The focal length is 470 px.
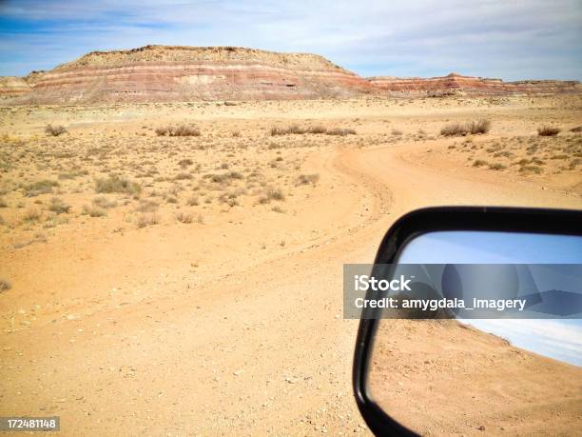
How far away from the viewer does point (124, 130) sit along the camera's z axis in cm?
4981

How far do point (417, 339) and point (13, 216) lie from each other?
1358 cm

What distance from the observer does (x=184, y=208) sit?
1393 cm

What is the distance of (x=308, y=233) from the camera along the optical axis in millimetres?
10703

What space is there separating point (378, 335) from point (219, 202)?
12.5 metres

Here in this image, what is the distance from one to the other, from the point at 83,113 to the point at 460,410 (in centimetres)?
8094

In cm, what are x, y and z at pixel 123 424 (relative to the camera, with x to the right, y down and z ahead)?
(-143, 175, 399)

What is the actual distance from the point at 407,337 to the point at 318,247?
22.6 feet

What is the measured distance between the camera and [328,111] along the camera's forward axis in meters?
73.9

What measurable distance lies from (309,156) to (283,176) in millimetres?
6702

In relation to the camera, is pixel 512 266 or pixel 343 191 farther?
pixel 343 191

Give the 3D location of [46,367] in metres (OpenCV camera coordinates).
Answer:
(-2.65, 1.62, 5.06)

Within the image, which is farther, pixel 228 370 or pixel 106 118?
pixel 106 118

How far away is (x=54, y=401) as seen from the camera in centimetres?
441

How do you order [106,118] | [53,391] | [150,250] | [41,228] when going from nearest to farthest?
[53,391] → [150,250] → [41,228] → [106,118]

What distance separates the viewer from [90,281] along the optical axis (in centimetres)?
812

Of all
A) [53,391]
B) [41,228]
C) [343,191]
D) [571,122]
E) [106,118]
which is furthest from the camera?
[106,118]

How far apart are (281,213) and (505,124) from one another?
38683 mm

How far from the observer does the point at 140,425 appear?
3959mm

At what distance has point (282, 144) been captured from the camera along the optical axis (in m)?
32.8

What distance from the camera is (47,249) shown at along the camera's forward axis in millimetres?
9992

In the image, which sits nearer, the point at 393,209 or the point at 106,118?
the point at 393,209

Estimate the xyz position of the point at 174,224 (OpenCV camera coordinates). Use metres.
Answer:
(-2.97, 0.15, 11.91)
